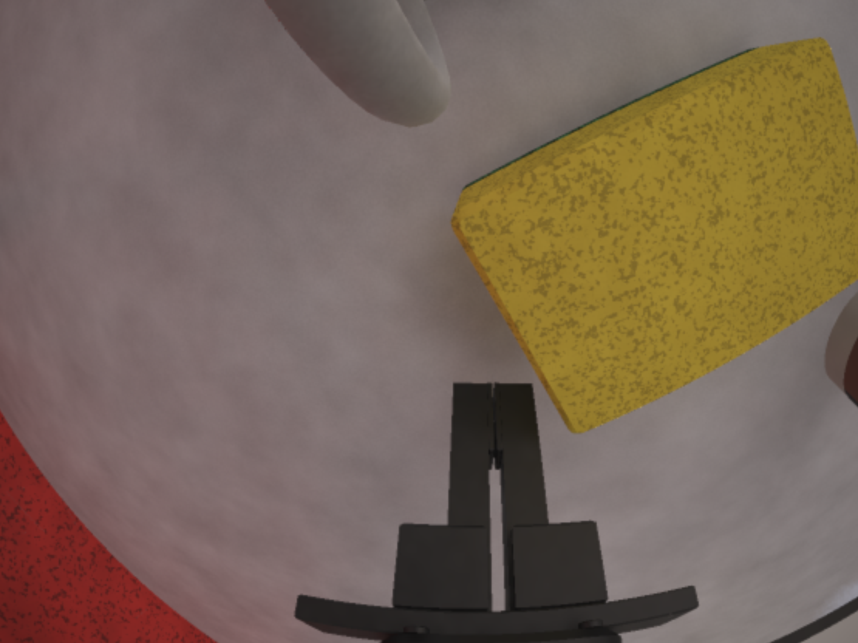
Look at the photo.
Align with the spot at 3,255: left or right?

Left

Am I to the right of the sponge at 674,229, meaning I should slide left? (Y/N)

N

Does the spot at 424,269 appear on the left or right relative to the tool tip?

Left

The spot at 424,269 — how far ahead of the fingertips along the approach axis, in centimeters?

2 centimeters

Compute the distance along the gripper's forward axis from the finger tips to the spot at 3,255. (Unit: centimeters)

3 centimeters

